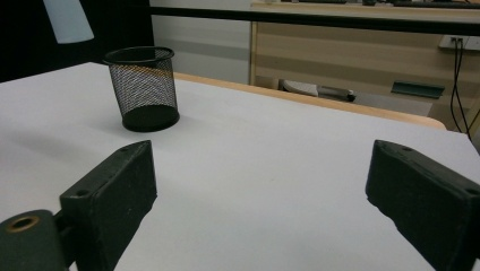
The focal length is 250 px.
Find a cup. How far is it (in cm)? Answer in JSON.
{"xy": [148, 87], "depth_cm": 31.4}
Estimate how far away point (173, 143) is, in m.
0.315
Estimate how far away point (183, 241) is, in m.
0.193
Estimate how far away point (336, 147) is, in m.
0.314
